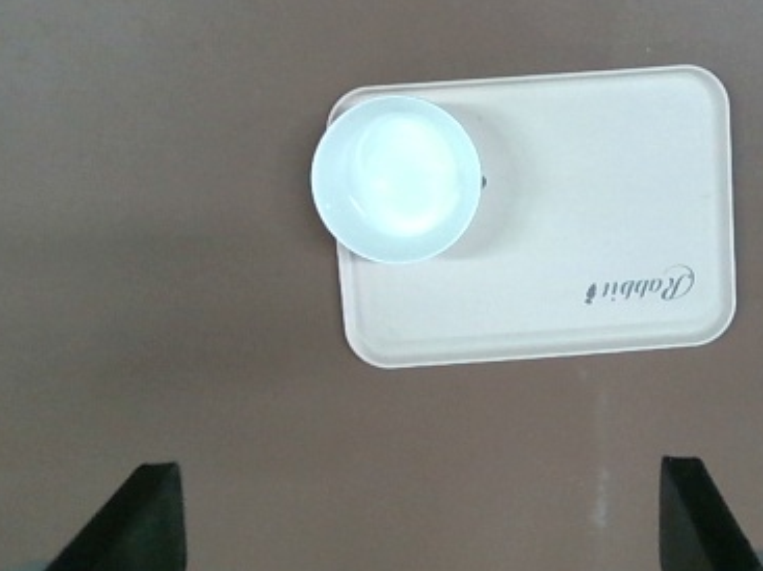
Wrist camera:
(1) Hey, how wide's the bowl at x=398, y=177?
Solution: Looks like 12.0 cm.
